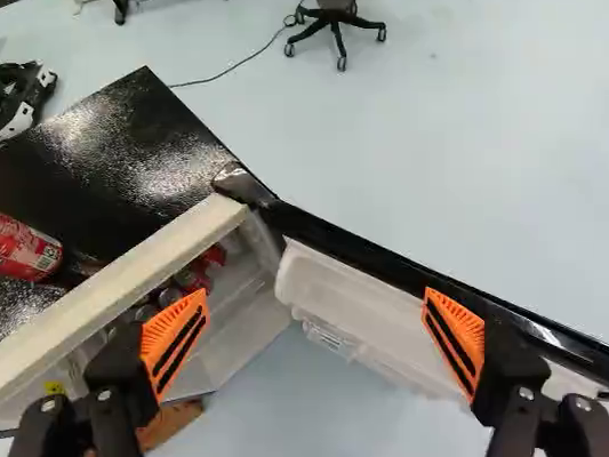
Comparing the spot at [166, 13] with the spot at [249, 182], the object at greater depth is the spot at [166, 13].
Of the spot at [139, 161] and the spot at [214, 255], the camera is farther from the spot at [214, 255].
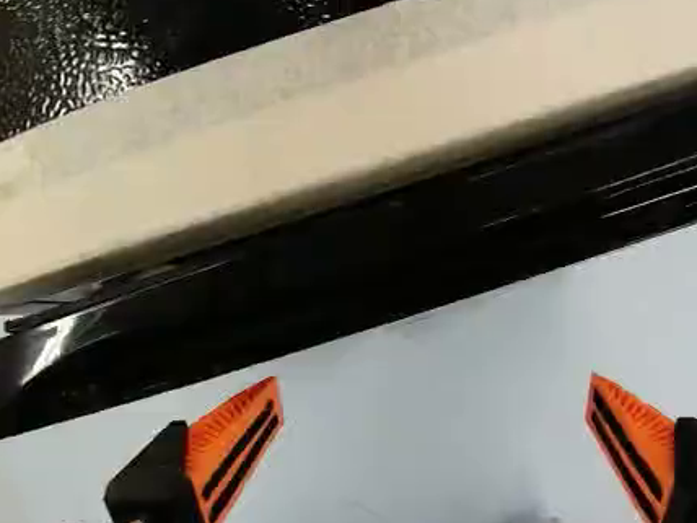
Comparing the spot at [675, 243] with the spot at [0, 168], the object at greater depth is the spot at [675, 243].
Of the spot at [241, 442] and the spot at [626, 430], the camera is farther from the spot at [241, 442].
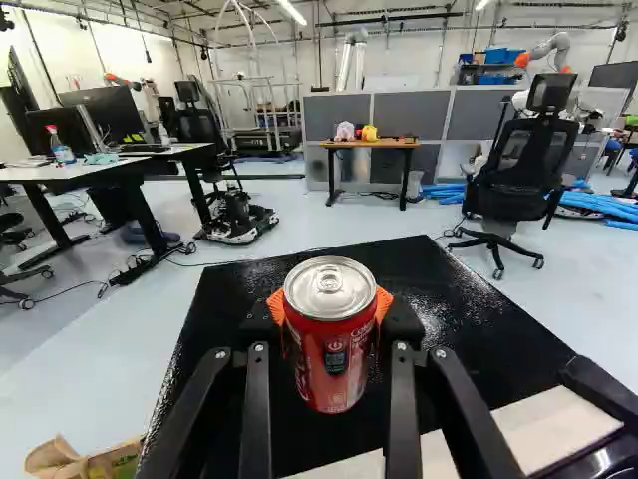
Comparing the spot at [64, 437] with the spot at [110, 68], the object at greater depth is the spot at [110, 68].
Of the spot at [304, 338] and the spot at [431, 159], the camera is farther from the spot at [431, 159].
